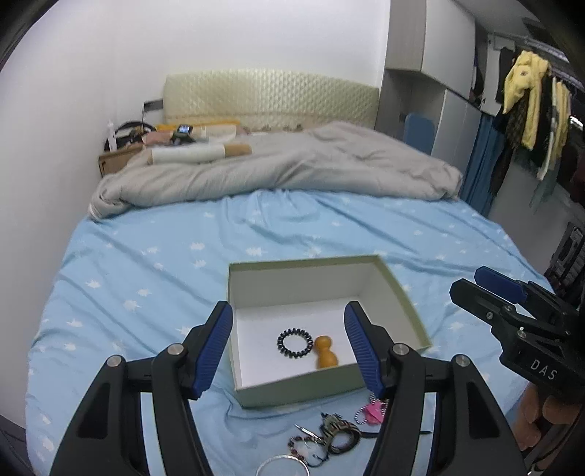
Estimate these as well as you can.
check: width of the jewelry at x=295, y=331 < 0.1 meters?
Yep.
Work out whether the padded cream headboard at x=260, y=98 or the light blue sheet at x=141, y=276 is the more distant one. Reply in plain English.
When the padded cream headboard at x=260, y=98 and the light blue sheet at x=141, y=276 are compared by camera distance, the farther is the padded cream headboard.
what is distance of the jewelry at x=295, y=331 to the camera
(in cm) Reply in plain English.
The jewelry at x=295, y=331 appears at a camera distance of 34.7 centimeters.
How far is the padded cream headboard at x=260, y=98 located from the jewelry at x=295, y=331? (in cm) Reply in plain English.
The 3D distance between the padded cream headboard at x=260, y=98 and the jewelry at x=295, y=331 comes to 165.2 centimeters.
